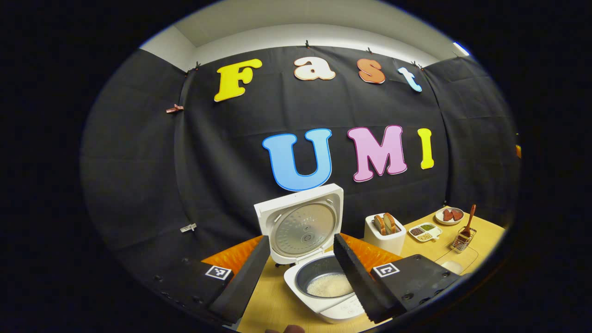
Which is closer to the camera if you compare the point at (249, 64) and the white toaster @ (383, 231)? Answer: The white toaster @ (383, 231)
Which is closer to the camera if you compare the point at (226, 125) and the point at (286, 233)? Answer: The point at (286, 233)
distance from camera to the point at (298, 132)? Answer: 65.7 centimetres
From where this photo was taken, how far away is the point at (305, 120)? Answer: 65.5 centimetres
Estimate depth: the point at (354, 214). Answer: 69.5 centimetres
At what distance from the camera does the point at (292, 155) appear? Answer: 66.1 centimetres
